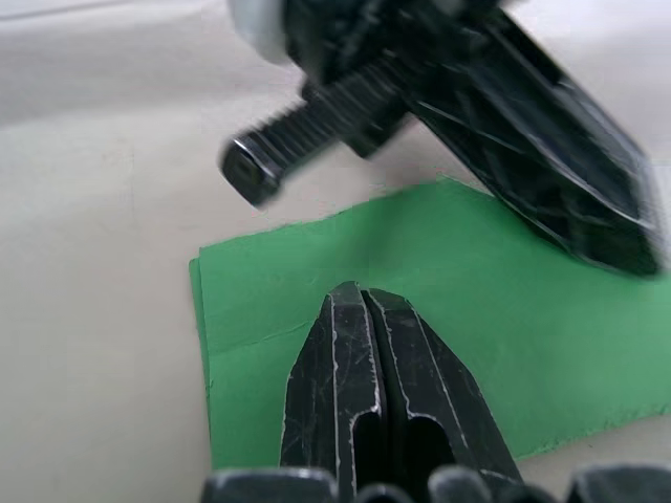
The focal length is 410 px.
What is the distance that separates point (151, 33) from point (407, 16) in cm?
14.9

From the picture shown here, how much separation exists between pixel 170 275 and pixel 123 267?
0.02 metres

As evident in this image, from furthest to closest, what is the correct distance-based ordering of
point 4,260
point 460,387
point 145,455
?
point 4,260 → point 145,455 → point 460,387

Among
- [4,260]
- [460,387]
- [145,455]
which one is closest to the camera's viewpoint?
[460,387]

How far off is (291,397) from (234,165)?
4.6 centimetres

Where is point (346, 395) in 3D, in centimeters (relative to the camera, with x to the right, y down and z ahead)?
(0.1, 2.1, 6.0)

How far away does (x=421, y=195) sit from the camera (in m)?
0.12

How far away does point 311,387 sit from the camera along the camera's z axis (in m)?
0.06

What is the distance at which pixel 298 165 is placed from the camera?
83 millimetres

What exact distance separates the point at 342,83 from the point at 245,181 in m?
0.03

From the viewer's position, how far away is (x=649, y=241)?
9.7 cm

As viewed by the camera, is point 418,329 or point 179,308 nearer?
point 418,329

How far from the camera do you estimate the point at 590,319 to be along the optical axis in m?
0.10

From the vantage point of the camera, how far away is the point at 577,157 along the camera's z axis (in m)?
0.10

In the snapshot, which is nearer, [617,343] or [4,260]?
[617,343]

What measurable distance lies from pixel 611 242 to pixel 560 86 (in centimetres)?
4.0

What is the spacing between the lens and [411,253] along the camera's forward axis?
114mm

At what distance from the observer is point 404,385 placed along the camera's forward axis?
0.201ft

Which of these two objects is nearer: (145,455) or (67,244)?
(145,455)

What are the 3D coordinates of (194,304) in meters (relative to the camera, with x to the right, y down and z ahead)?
(-0.039, 0.015, 0.112)

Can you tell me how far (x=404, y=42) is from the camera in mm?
95

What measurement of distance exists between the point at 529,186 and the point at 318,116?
0.06 meters

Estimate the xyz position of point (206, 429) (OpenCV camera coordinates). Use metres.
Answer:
(-0.030, 0.041, 0.093)
